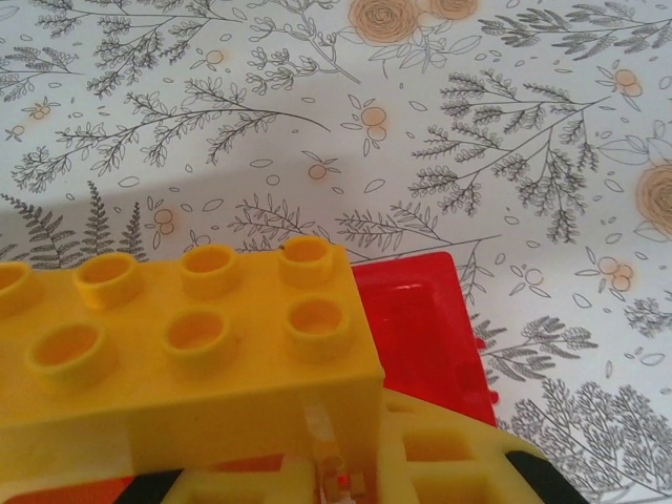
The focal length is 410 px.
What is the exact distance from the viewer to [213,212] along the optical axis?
201 millimetres

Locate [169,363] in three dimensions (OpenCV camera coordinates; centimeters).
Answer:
(-2.3, 1.5, 5.5)

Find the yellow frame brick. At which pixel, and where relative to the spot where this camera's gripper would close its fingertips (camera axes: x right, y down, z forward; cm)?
(179,357), offset (-2.2, -2.2, -4.0)

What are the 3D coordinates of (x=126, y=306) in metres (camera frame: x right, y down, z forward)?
(-0.034, 0.009, 0.065)

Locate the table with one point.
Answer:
(315, 105)

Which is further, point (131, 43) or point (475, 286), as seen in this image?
point (131, 43)

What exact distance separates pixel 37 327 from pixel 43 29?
0.808ft

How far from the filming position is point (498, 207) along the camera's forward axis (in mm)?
202

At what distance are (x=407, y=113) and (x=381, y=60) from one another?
36mm

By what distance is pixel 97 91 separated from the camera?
21.8 cm

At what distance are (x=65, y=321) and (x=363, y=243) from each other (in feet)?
0.478

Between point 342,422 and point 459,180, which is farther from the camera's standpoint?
point 459,180

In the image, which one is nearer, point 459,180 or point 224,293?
point 224,293

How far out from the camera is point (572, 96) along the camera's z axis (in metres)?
0.218

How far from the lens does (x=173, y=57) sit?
224mm

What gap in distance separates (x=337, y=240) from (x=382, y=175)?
0.134ft

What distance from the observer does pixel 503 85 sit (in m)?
0.220

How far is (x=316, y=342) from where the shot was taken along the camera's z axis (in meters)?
0.054

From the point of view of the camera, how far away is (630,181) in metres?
0.206
